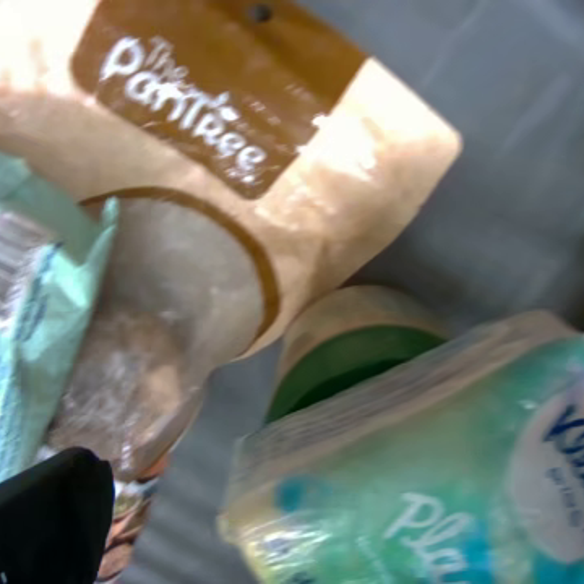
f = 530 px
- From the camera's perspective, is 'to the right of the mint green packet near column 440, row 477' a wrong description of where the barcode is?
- Yes
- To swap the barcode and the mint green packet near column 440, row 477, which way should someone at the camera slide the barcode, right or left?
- Right
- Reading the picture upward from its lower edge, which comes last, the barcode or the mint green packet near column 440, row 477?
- The barcode
